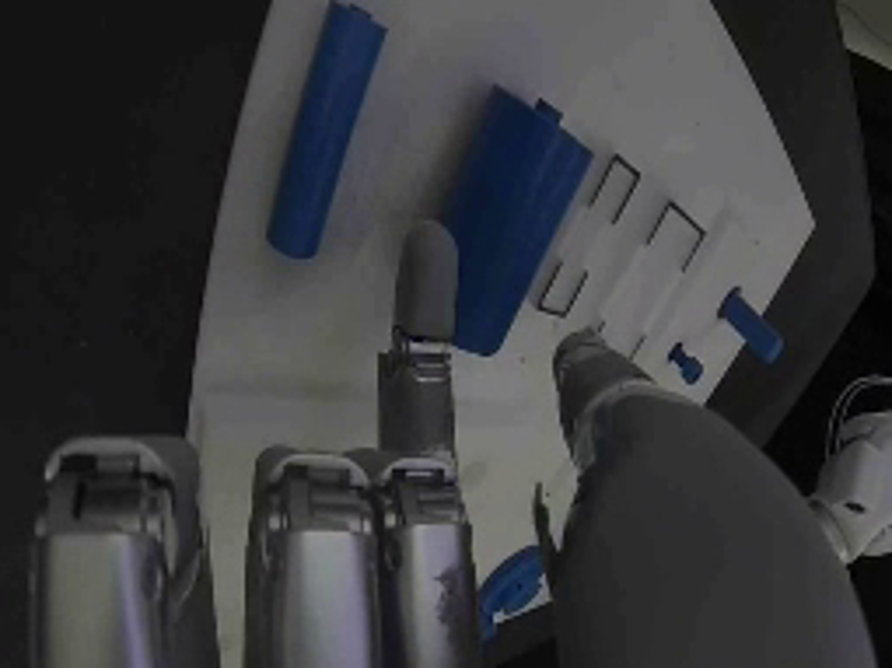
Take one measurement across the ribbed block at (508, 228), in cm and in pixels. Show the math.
Actual size ~ 3.1 cm
Edge pixels: (446, 197), (546, 247)
Size in pixels = sqrt((546 - 446)**2 + (247 - 197)**2) = 112 px
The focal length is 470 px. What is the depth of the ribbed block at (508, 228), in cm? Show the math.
Distance from the camera = focal length * actual size / size in pixels = 470 * 3.1 / 112 = 13.0 cm
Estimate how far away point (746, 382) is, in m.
0.43
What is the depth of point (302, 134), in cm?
9.8
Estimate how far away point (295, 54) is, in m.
0.10
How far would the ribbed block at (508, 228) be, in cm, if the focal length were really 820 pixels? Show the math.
Distance from the camera = focal length * actual size / size in pixels = 820 * 3.1 / 112 = 22.7 cm
